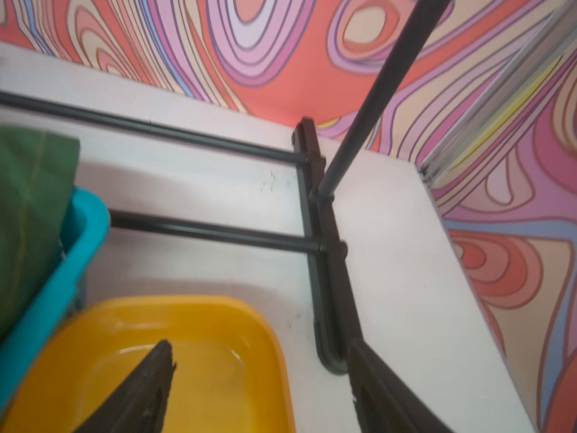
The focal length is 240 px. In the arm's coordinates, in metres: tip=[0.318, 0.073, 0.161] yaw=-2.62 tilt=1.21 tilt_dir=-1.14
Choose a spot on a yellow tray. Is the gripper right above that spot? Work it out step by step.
Yellow tray: pixel (228, 393)
Spot straight below the gripper: (218, 406)
Error right in the picture ≈ 0.009 m
Error up in the picture ≈ 0.009 m
Picture right, in the arm's axes = (cos(yaw), sin(yaw)) = (cos(-2.62), sin(-2.62)) = (-0.867, -0.498)
Picture up, in the arm's axes = (-sin(yaw), cos(yaw)) = (0.498, -0.867)
Move = error right · picture right + error up · picture up = 0.009 · (-0.867, -0.498) + 0.009 · (0.498, -0.867) = (-0.003, -0.012) m
Goal = tip + move = (0.318, 0.073) + (-0.003, -0.012) = (0.315, 0.061) m
Length of the move = √((-0.003)² + (-0.012)²) = 0.012 m
Lined up (within 0.02 m)? 0.012 < 0.02, so yes
